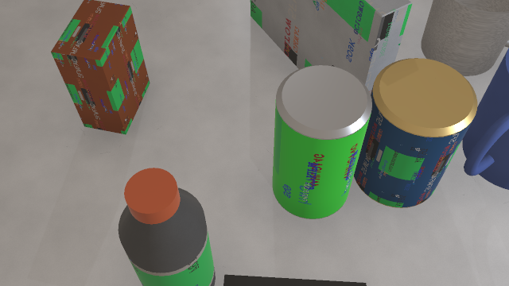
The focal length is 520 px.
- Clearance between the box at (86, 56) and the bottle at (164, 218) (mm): 125
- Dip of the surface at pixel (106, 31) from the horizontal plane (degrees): 0
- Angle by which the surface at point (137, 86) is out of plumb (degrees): 0
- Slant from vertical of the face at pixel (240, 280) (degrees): 90
